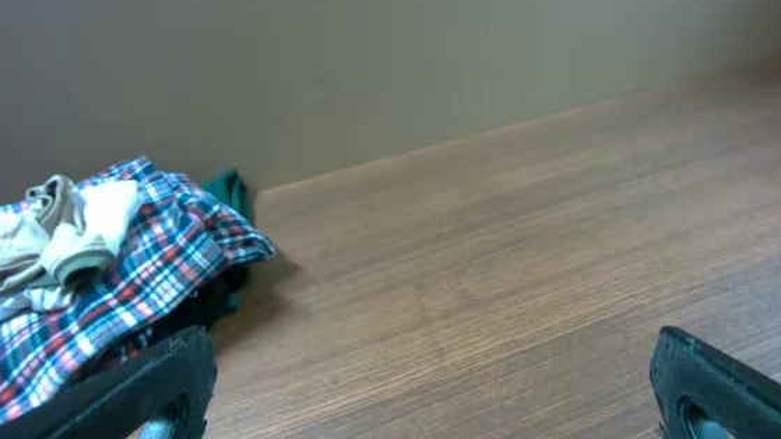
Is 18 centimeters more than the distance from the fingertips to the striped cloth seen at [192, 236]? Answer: nope
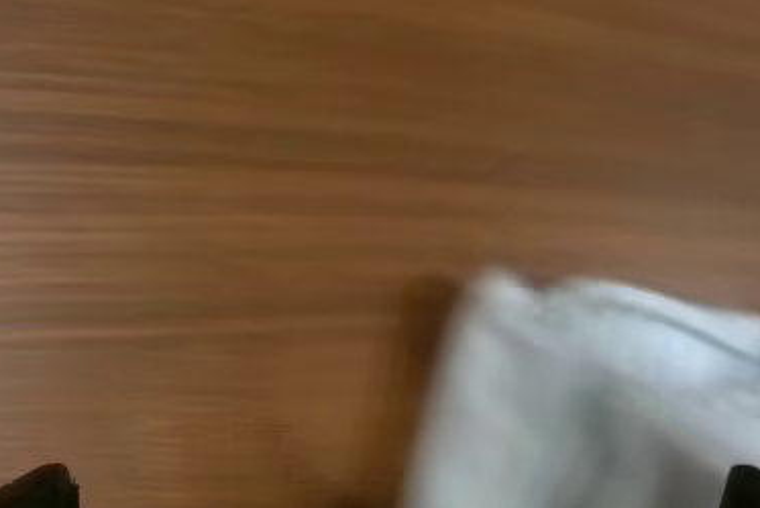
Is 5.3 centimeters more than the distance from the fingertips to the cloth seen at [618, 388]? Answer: nope
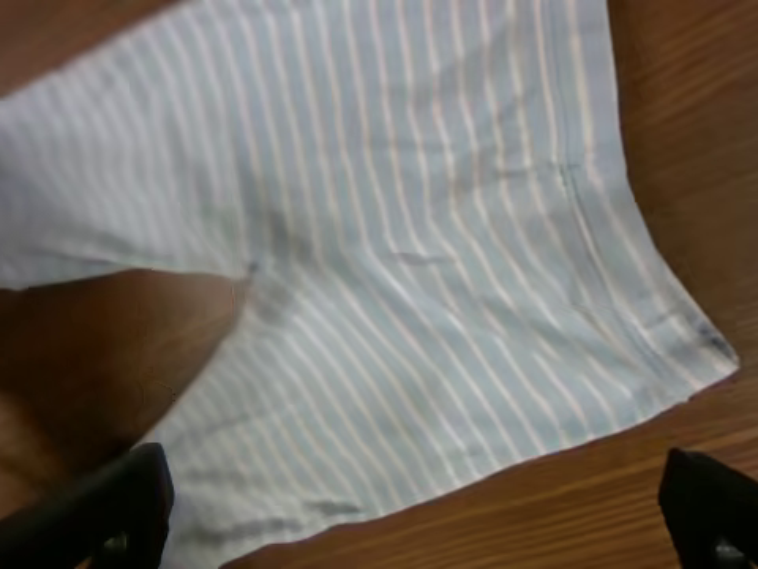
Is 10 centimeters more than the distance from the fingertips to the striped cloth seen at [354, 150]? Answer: nope
